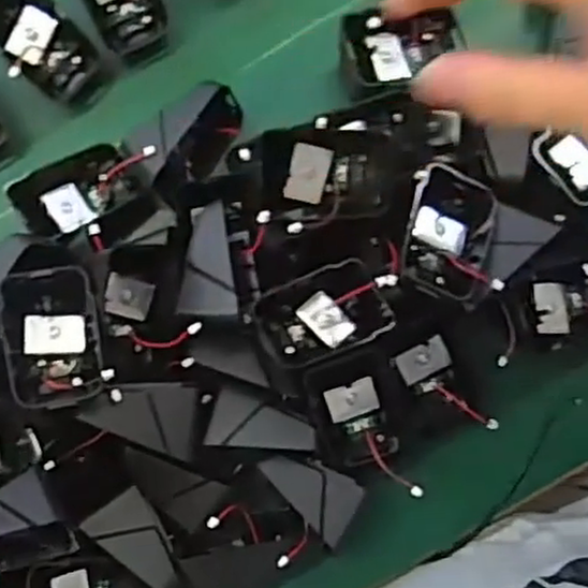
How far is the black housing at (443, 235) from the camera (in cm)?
40.6
